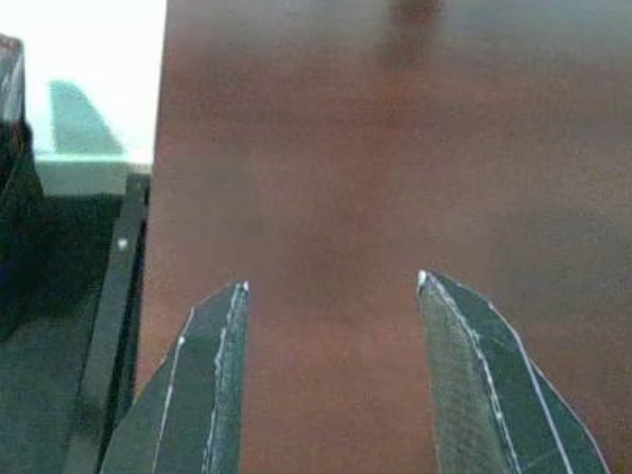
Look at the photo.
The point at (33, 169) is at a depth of 40 in.
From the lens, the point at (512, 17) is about 20 in away.
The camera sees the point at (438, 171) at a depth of 14 in.
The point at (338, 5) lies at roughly 19 in from the camera.
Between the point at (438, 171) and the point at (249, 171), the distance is 4 in.
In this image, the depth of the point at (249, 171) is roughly 14 in.
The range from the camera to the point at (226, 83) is 16 in.
